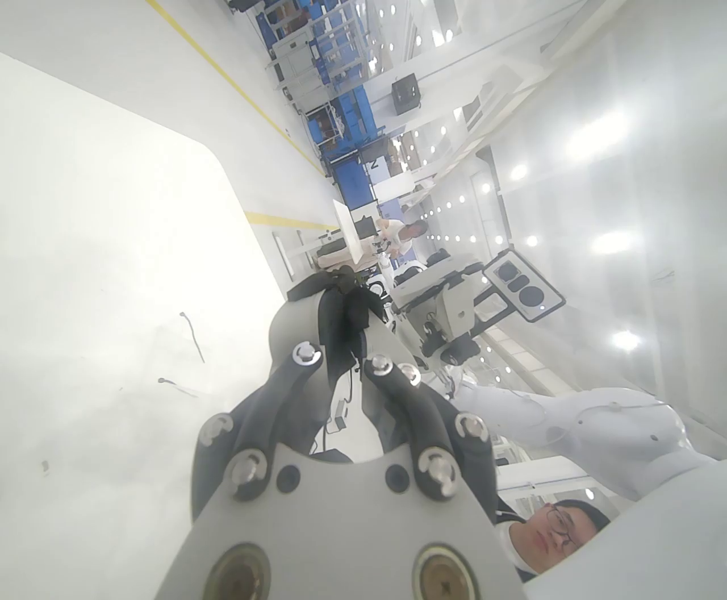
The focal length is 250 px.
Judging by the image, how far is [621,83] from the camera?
3369 millimetres

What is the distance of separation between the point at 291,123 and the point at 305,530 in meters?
5.599

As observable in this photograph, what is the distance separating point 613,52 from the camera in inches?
134.02

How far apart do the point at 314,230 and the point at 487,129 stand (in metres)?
4.695

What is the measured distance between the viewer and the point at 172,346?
34.8cm

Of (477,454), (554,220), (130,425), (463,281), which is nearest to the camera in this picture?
(477,454)

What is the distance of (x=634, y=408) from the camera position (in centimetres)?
33.6

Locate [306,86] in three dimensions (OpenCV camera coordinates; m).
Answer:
(-0.814, -4.025, 4.832)

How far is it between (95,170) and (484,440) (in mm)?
492

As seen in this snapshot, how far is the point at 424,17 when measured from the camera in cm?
494.5

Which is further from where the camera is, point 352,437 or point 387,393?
point 352,437

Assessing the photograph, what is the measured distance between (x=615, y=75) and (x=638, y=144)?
1.003m

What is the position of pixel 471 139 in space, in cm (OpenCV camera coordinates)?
(275.2, -358.6, 574.0)

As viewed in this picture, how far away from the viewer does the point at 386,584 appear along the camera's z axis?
0.047m

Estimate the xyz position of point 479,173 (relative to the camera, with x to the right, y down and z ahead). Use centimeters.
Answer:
(312.4, -299.9, 611.5)

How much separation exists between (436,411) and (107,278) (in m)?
0.387

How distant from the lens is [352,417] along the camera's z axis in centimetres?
277.6

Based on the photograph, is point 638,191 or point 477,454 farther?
point 638,191

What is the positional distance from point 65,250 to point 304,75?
600.6cm

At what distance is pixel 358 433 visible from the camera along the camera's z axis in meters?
2.793

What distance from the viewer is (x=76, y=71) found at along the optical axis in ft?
3.512

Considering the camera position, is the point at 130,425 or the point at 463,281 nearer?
the point at 463,281

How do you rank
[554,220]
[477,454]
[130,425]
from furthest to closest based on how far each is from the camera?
1. [554,220]
2. [130,425]
3. [477,454]
